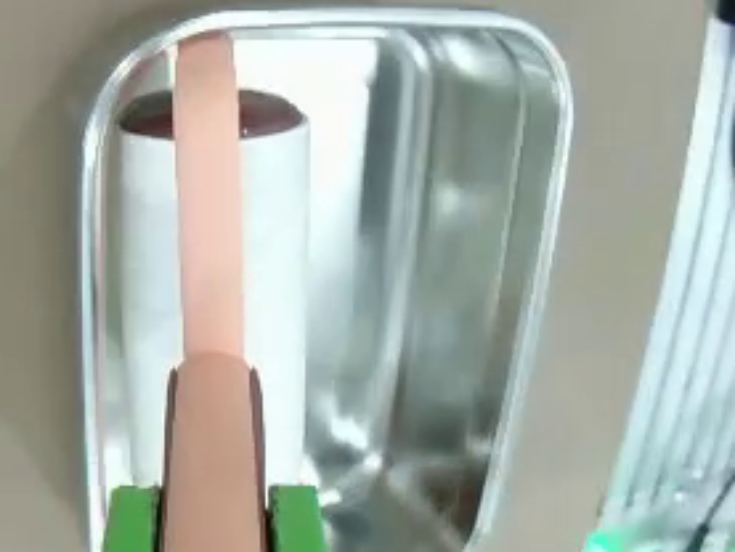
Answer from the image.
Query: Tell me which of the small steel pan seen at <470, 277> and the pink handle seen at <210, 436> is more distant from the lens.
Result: the small steel pan
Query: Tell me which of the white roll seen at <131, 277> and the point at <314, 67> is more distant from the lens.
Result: the point at <314, 67>
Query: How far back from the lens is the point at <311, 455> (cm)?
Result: ~32.0 cm
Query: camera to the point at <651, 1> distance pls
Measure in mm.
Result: ~321 mm
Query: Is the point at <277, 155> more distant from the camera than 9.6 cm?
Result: yes
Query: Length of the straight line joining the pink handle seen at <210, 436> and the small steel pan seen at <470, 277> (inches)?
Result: ~5.8 in
